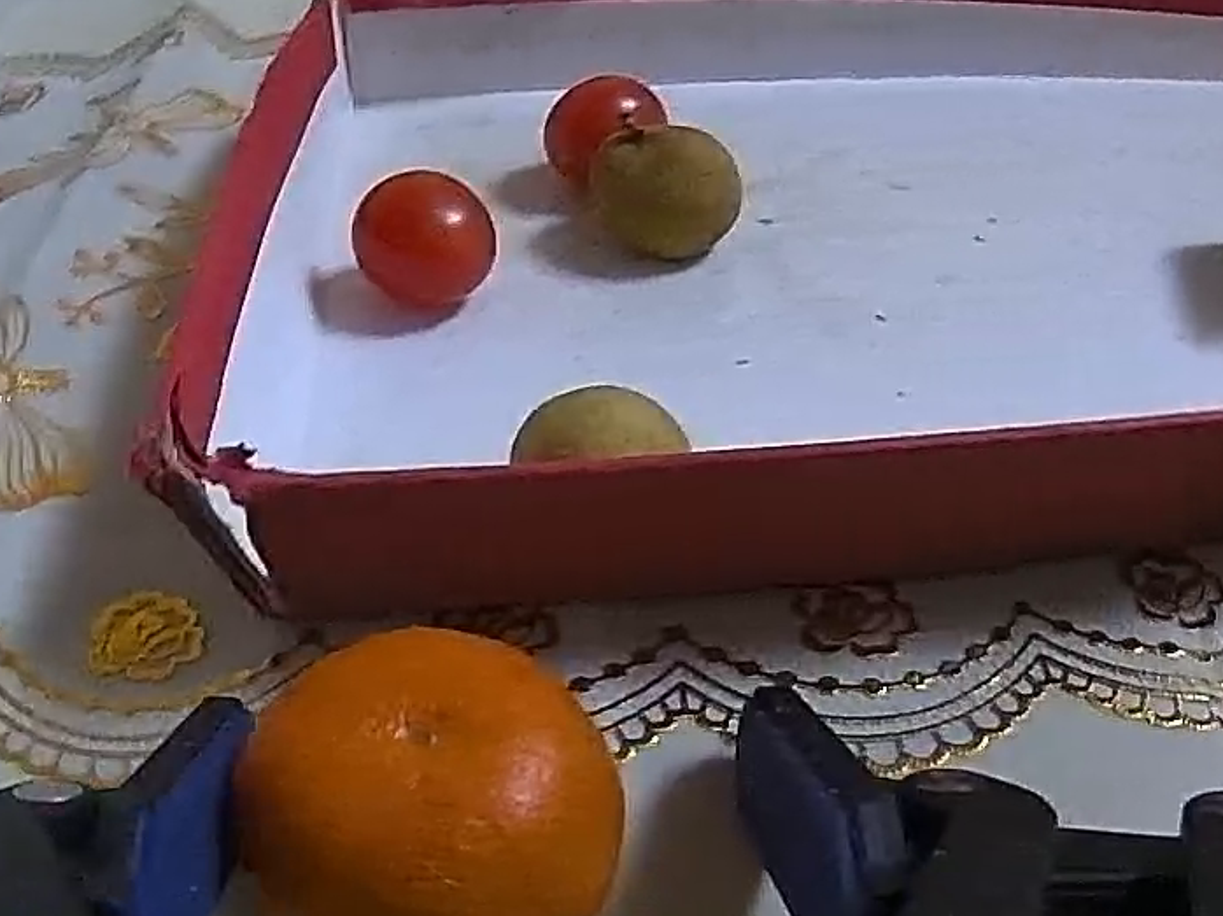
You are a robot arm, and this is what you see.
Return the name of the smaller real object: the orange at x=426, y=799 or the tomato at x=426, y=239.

the tomato

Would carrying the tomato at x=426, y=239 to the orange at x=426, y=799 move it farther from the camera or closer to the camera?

closer

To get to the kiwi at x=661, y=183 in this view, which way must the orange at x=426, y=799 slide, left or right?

right

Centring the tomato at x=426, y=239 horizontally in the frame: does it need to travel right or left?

right

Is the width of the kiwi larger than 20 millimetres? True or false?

true

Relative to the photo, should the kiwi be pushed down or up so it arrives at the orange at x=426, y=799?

down

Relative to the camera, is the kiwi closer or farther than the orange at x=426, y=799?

farther

